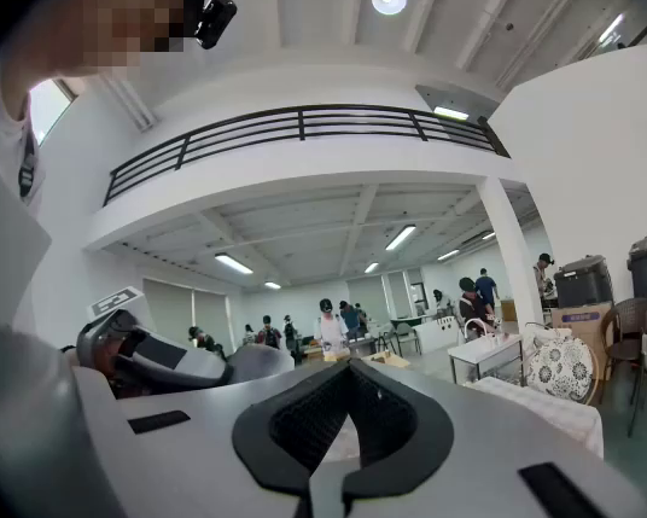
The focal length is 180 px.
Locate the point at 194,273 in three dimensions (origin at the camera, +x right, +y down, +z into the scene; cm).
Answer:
(-326.6, 31.7, 421.7)

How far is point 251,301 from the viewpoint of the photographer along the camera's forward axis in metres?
4.935

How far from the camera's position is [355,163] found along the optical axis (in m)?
1.544

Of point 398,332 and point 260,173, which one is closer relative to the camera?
point 260,173

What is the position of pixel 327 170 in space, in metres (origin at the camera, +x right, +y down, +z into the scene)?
(0.026, -0.767, 1.523)

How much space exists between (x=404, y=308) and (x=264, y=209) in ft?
14.034

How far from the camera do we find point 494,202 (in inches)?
61.24

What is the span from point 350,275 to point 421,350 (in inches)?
106.95

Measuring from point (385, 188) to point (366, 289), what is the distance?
3264 mm

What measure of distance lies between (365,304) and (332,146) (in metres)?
4.115

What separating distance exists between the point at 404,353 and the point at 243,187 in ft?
15.598

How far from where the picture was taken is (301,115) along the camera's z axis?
195.9cm

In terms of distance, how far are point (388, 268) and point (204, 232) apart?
4344mm

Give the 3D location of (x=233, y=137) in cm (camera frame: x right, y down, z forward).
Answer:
(-108.3, -144.0, 189.3)

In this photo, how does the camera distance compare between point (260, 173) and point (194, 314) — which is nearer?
point (260, 173)

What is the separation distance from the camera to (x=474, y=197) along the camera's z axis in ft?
7.446

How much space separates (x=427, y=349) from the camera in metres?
3.673

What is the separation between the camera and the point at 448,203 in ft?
8.755

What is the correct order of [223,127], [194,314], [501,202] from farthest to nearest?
[194,314] → [223,127] → [501,202]

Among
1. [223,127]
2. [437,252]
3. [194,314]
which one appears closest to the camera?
[223,127]

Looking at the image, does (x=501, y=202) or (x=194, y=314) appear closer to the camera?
(x=501, y=202)

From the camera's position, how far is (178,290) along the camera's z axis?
379.1cm

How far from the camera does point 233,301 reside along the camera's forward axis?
4.907 meters
